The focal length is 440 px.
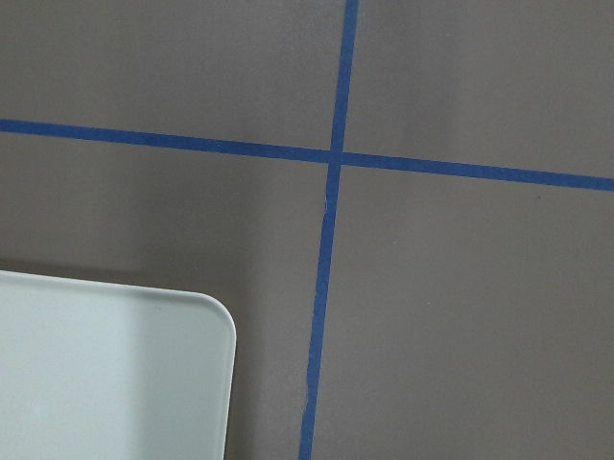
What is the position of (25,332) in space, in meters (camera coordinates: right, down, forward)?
(-0.224, 0.083, 0.351)

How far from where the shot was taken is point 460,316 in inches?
14.04

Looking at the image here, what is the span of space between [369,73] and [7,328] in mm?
352

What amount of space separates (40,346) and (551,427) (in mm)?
417

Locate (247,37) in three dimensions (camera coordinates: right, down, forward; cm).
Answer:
(-4.7, -15.0, 34.8)

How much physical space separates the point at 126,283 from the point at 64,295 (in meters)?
0.05

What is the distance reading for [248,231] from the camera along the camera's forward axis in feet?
1.16

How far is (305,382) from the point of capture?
357 mm

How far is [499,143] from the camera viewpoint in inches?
13.85

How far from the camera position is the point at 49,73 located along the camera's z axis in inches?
13.67

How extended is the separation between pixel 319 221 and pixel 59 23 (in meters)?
0.26

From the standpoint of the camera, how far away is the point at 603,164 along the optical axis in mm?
353

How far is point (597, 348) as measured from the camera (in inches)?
14.11

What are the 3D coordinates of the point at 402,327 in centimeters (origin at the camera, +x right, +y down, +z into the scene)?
(7.7, 8.0, 35.7)

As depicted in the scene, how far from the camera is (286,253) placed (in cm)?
35.4

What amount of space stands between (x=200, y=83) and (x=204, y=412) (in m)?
0.26

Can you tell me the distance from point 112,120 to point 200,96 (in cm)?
7.1

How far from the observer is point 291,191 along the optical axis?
0.35 meters
